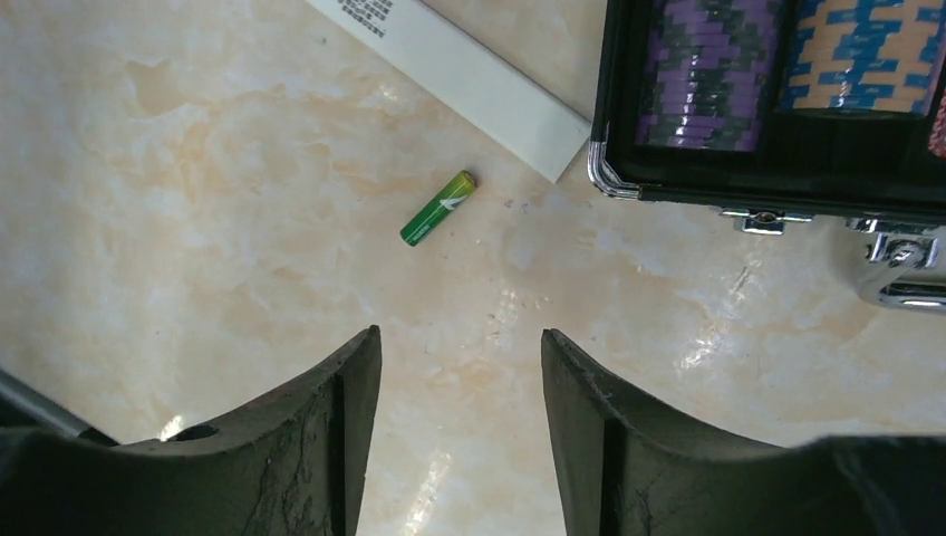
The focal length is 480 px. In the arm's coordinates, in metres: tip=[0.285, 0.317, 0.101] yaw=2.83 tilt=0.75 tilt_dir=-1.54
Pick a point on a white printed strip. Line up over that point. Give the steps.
White printed strip: at (501, 101)
Going straight down, the gripper lands at: (515, 286)
Gap right in the image ≈ -0.007 m
Gap up in the image ≈ 0.082 m
Image right, in the arm's axes = (cos(yaw), sin(yaw)) = (cos(2.83), sin(2.83)) = (-0.952, 0.307)
Image up, in the arm's axes = (-sin(yaw), cos(yaw)) = (-0.307, -0.952)
Move = gap right · image right + gap up · image up = -0.007 · (-0.952, 0.307) + 0.082 · (-0.307, -0.952) = (-0.019, -0.080) m
Goal = tip + move = (0.285, 0.317) + (-0.019, -0.080) = (0.266, 0.237) m
Length of the move = √((-0.019)² + (-0.080)²) = 0.082 m
Lined up before moving (within 0.02 m)? 0.082 ≥ 0.02, so no
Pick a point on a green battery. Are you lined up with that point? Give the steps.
Green battery: at (461, 187)
Going straight down, the gripper lands at: (515, 286)
Gap right in the image ≈ -0.023 m
Gap up in the image ≈ 0.045 m
Image right, in the arm's axes = (cos(yaw), sin(yaw)) = (cos(2.83), sin(2.83)) = (-0.952, 0.307)
Image up, in the arm's axes = (-sin(yaw), cos(yaw)) = (-0.307, -0.952)
Move = gap right · image right + gap up · image up = -0.023 · (-0.952, 0.307) + 0.045 · (-0.307, -0.952) = (0.008, -0.050) m
Goal = tip + move = (0.285, 0.317) + (0.008, -0.050) = (0.293, 0.267) m
Length of the move = √(0.008² + (-0.050)²) = 0.051 m
Lined up (within 0.02 m)? 0.051 ≥ 0.02, so no
